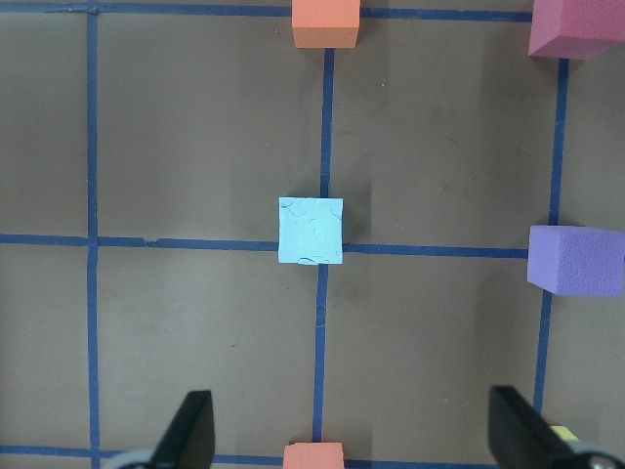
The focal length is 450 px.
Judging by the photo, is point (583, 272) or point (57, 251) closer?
point (583, 272)

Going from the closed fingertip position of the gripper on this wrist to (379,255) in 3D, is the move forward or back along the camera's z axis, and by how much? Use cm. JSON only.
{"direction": "forward", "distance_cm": 31.6}

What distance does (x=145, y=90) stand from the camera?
464 millimetres

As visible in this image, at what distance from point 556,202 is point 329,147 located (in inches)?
9.47

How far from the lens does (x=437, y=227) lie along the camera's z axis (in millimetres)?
473

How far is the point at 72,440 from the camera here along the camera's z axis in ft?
1.64

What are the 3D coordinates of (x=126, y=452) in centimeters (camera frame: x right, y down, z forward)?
(-20.8, 24.2, 50.2)

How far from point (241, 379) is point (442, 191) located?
29.3 centimetres

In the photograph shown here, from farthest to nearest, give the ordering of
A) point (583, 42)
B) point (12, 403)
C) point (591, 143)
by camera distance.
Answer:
1. point (12, 403)
2. point (591, 143)
3. point (583, 42)

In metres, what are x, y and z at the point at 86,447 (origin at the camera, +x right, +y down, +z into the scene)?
(-0.253, 0.236, 0.502)

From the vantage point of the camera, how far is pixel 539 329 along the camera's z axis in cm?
48.1

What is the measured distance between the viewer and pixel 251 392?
492mm

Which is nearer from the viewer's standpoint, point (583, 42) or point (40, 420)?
point (583, 42)

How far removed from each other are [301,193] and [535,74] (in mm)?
265

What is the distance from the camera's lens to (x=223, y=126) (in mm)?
467

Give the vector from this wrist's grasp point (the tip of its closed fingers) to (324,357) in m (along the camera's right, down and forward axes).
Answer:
(-0.001, 0.074, 0.327)

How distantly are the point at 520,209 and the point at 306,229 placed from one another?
227 mm

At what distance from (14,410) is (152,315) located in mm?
194

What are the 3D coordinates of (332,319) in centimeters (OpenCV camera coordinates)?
(1.9, 9.0, 48.3)

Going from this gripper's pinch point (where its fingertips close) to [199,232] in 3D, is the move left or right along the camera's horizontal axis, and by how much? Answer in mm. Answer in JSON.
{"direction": "left", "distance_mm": 132}

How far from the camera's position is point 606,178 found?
0.47 meters

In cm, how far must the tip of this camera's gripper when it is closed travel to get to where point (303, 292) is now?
32.2

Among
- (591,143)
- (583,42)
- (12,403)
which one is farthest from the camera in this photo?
(12,403)

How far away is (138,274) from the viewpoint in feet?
1.58

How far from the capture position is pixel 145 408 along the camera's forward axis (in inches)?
19.53

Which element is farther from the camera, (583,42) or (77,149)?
(77,149)

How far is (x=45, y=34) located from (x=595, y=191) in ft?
1.92
